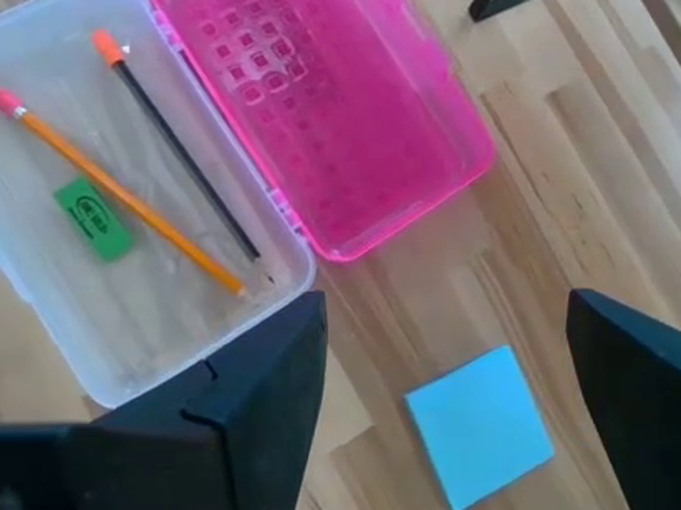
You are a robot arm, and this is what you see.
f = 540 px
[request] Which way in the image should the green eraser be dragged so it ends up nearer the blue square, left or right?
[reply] right
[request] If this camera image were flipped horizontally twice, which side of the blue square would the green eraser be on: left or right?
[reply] left
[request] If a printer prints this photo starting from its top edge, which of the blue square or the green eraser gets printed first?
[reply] the green eraser
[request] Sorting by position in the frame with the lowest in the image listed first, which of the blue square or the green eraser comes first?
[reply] the blue square
